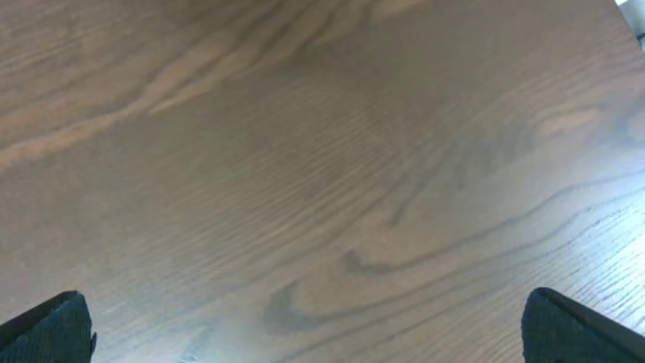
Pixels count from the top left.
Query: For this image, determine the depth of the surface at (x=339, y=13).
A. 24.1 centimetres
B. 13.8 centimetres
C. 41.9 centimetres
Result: C.
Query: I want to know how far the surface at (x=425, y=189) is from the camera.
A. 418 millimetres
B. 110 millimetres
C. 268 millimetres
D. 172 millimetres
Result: A.
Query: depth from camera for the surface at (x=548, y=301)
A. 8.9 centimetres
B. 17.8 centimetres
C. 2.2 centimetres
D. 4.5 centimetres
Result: A.
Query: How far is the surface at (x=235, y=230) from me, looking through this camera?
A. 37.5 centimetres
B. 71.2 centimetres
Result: A.
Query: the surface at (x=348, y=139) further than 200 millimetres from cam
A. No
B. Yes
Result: B.
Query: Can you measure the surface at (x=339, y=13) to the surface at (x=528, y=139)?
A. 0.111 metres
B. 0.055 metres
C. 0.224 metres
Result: C.
